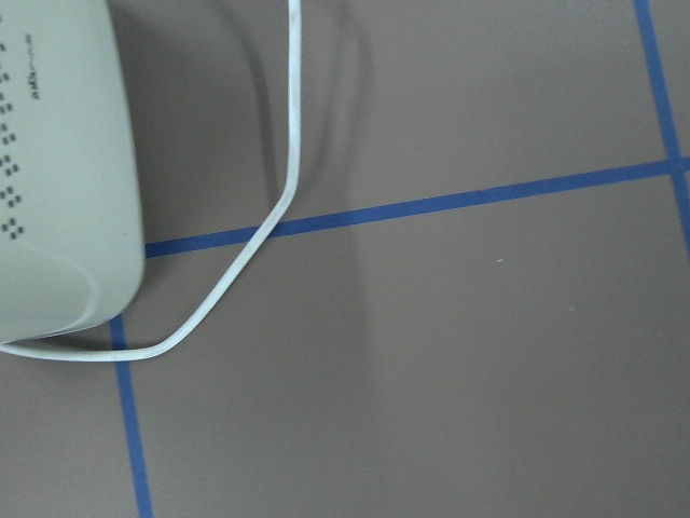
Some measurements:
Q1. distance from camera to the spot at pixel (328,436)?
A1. 0.342 meters

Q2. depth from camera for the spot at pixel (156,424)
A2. 0.347 meters

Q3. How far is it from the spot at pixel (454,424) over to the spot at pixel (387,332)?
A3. 0.076 meters

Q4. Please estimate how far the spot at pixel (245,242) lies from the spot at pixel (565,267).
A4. 0.220 meters

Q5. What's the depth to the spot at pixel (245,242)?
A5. 0.349 meters

